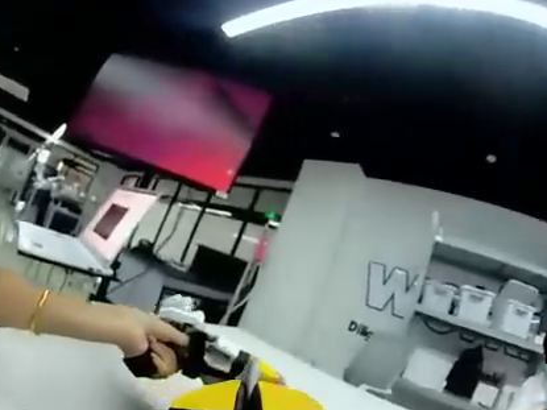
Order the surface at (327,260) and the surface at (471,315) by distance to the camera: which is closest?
The surface at (471,315).
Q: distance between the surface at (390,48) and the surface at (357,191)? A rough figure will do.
167 centimeters.
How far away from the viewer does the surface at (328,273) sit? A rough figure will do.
285 centimeters.
